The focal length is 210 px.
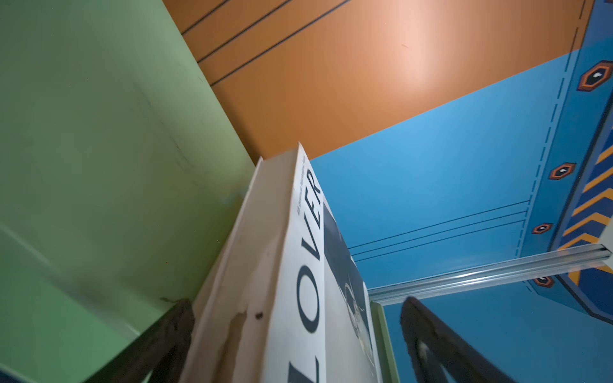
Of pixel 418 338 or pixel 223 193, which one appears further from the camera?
pixel 223 193

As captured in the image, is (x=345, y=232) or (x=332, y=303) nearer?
(x=332, y=303)

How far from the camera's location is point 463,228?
1.905 feet

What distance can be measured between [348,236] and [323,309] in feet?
1.614

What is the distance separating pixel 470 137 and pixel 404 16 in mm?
253

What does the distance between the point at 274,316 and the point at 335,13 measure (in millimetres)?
359

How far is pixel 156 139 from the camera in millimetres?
152

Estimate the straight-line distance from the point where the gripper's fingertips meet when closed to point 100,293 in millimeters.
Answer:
91

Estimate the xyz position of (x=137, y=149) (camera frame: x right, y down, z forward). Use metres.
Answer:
(-0.103, -0.023, 0.137)

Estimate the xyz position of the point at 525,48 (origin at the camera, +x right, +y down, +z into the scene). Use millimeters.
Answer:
(343, -196, 324)

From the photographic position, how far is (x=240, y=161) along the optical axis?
247mm

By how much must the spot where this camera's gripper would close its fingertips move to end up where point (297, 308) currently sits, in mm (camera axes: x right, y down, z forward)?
(0, 7, 17)

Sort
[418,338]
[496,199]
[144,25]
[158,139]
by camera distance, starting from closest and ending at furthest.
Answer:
[418,338] → [158,139] → [144,25] → [496,199]

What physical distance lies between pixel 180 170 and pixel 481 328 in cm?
86.2

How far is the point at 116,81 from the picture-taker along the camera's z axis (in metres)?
0.137

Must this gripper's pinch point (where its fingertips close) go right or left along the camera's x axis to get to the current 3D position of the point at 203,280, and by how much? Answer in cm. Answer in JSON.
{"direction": "left", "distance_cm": 6.6}

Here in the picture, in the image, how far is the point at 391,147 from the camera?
43.5cm

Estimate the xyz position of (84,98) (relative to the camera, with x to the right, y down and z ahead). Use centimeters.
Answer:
(-11.8, -4.6, 11.8)

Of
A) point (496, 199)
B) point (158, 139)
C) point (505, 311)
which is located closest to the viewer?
point (158, 139)

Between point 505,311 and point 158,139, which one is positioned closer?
point 158,139

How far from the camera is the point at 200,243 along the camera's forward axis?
16.0cm

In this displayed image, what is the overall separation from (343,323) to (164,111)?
21.2 centimetres

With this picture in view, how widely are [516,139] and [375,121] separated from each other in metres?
0.282

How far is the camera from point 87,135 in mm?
114

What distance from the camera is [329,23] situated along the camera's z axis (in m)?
0.312

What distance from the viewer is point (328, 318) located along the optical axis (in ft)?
0.485

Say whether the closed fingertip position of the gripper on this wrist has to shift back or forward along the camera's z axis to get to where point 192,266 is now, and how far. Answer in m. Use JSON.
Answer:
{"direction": "forward", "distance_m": 0.054}
